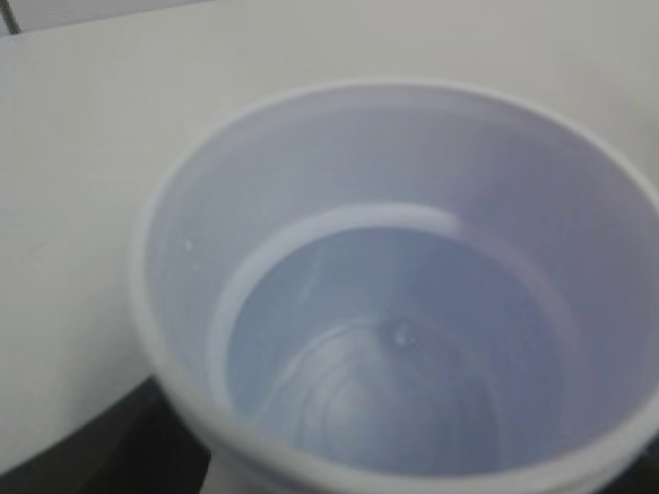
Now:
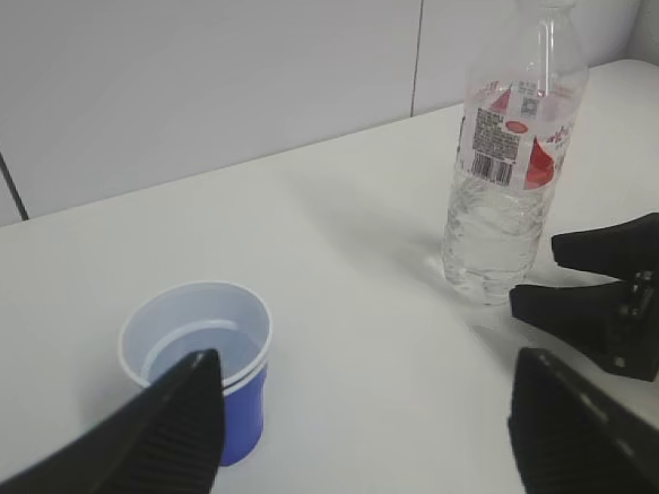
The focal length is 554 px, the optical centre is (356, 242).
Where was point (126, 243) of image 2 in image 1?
[173, 71]
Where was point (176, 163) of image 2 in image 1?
out of view
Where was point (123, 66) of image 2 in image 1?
out of view
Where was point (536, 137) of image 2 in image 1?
out of view
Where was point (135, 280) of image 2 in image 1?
[188, 131]
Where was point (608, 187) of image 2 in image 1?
out of view
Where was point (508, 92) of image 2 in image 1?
out of view
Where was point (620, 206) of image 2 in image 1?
out of view
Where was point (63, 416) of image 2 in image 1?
[32, 386]
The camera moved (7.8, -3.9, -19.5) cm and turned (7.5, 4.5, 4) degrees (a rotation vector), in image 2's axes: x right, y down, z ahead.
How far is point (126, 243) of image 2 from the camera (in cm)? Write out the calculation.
In image 1: (173, 71)
Lens distortion: small
Corrected for the turn = (173, 71) rotated by (-7.5, -4.5, -4) degrees = (121, 158)
Parallax in y = 158 - 243 = -85 px
Pixels from centre = 158 - 242 = -84 px
Depth = (focal length · move down - pixels from centre · move ahead) / parallax = (554 · (-3.9) - (-84) · (-19.5)) / (-85) = (-2160.6 - 1638) / (-85) = -3798.6 / (-85) = 44.7 cm
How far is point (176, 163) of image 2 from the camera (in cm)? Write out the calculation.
In image 1: out of view, so can't triangulate
Depth by eye ≈ 51.0 cm
